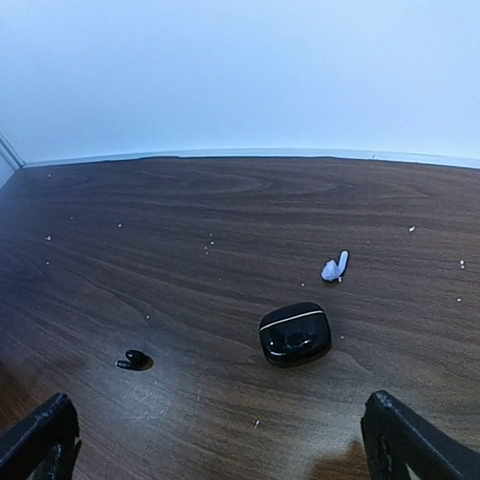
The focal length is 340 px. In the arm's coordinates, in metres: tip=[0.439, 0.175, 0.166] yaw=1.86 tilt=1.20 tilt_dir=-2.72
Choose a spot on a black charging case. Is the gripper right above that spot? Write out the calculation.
Black charging case: pixel (295, 333)
Where the gripper would land: (295, 461)
Offset right in the picture ~ 0.013 m
Offset up in the picture ~ 0.089 m
Picture right, in the arm's axes = (cos(yaw), sin(yaw)) = (cos(1.86), sin(1.86)) = (-0.285, 0.958)
Picture up, in the arm's axes = (-sin(yaw), cos(yaw)) = (-0.958, -0.285)
Move = offset right * picture right + offset up * picture up = 0.013 * (-0.285, 0.958) + 0.089 * (-0.958, -0.285) = (-0.089, -0.013) m
Target = tip + move = (0.439, 0.175) + (-0.089, -0.013) = (0.350, 0.162) m
Distance to move = sqrt((-0.089)**2 + (-0.013)**2) = 0.090 m
Lined up (within 0.02 m)? 0.090 >= 0.02, so no
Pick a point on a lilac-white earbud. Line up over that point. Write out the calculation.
Lilac-white earbud: pixel (334, 267)
Where the gripper would land: (295, 461)
Offset right in the picture ~ 0.053 m
Offset up in the picture ~ 0.147 m
Picture right, in the arm's axes = (cos(yaw), sin(yaw)) = (cos(1.86), sin(1.86)) = (-0.285, 0.958)
Picture up, in the arm's axes = (-sin(yaw), cos(yaw)) = (-0.958, -0.285)
Move = offset right * picture right + offset up * picture up = 0.053 * (-0.285, 0.958) + 0.147 * (-0.958, -0.285) = (-0.156, 0.009) m
Target = tip + move = (0.439, 0.175) + (-0.156, 0.009) = (0.283, 0.184) m
Distance to move = sqrt((-0.156)**2 + 0.009**2) = 0.156 m
Lined up before the move (within 0.02 m)? 0.156 >= 0.02, so no
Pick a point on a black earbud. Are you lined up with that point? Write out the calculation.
Black earbud: pixel (131, 360)
Where the gripper would land: (295, 461)
Offset right in the picture ~ -0.132 m
Offset up in the picture ~ 0.093 m
Picture right, in the arm's axes = (cos(yaw), sin(yaw)) = (cos(1.86), sin(1.86)) = (-0.285, 0.958)
Picture up, in the arm's axes = (-sin(yaw), cos(yaw)) = (-0.958, -0.285)
Move = offset right * picture right + offset up * picture up = -0.132 * (-0.285, 0.958) + 0.093 * (-0.958, -0.285) = (-0.051, -0.153) m
Target = tip + move = (0.439, 0.175) + (-0.051, -0.153) = (0.388, 0.022) m
Distance to move = sqrt((-0.051)**2 + (-0.153)**2) = 0.161 m
Lined up (within 0.02 m)? 0.161 >= 0.02, so no
